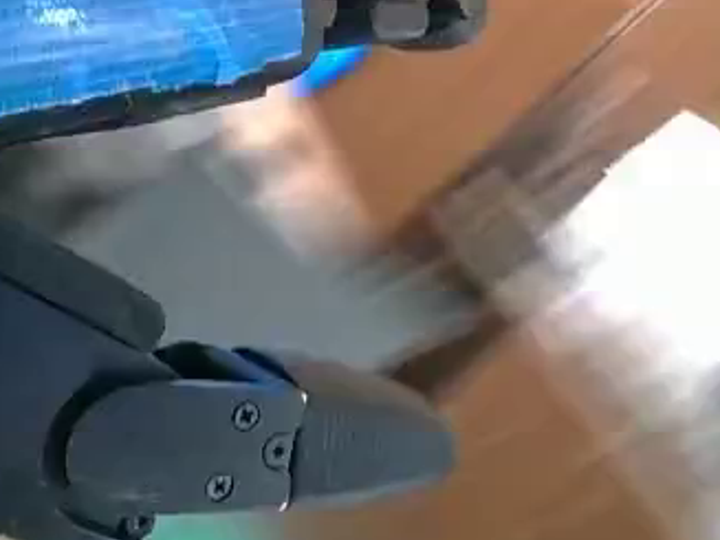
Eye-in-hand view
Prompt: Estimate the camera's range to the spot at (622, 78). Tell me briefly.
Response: The spot at (622, 78) is at a depth of 360.0 cm.

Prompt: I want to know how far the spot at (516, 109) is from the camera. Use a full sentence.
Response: The camera sees the spot at (516, 109) at a depth of 408.8 cm.

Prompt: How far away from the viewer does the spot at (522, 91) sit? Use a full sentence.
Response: The camera is separated from the spot at (522, 91) by 409.7 cm.

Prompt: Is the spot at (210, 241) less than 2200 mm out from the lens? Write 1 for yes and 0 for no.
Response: 1

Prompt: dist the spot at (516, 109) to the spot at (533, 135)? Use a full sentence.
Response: The direct distance between the spot at (516, 109) and the spot at (533, 135) works out to 19.9 cm.

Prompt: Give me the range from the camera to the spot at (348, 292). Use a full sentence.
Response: From the viewpoint of this photo, the spot at (348, 292) is 112.6 cm away.

